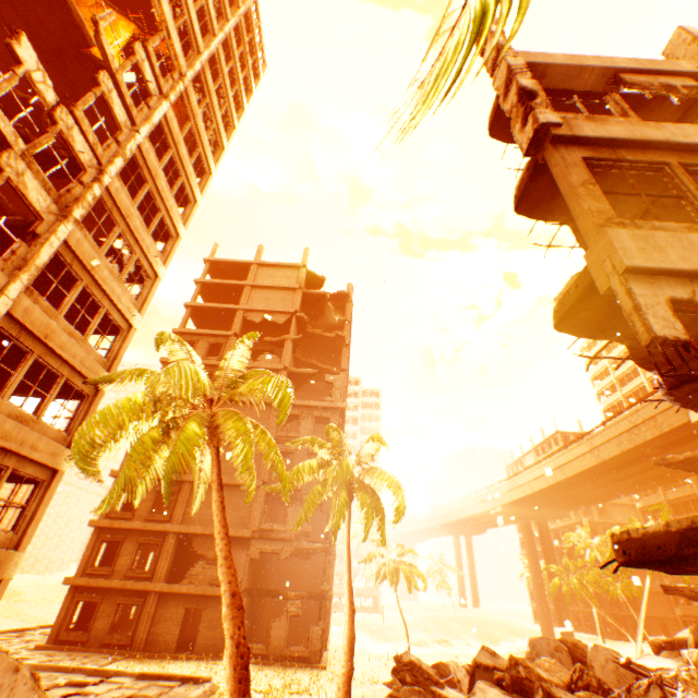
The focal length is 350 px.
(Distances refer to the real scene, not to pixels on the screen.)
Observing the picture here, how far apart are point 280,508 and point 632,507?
63.5m

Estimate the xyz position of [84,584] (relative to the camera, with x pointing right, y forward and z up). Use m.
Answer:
(-15.52, 20.48, -13.79)

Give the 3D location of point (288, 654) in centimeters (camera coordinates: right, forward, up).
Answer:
(-333, 1919, -1682)

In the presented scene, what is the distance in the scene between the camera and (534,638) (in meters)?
14.0

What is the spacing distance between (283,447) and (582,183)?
79.4 ft

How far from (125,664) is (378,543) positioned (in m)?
19.7

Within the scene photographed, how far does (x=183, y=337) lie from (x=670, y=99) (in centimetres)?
3209

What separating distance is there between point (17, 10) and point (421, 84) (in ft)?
71.4

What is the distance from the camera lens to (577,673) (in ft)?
29.1

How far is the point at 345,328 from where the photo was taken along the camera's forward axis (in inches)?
1499

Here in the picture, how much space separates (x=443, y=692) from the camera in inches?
374

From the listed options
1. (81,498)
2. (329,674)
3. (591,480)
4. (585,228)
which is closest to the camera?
(585,228)

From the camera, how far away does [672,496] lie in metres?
44.0

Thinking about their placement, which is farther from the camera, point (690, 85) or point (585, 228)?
point (690, 85)

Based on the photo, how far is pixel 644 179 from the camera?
6.19 metres

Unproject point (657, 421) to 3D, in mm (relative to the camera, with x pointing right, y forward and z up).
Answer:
(26595, 30125, -6260)

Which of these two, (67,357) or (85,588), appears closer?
(67,357)

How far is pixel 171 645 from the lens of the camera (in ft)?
63.6

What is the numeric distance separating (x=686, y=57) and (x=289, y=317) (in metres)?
28.1

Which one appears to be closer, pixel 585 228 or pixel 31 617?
pixel 585 228

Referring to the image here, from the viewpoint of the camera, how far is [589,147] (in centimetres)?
557

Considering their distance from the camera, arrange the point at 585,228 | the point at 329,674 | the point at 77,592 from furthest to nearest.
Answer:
1. the point at 77,592
2. the point at 329,674
3. the point at 585,228

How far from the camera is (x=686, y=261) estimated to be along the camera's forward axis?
3.91m
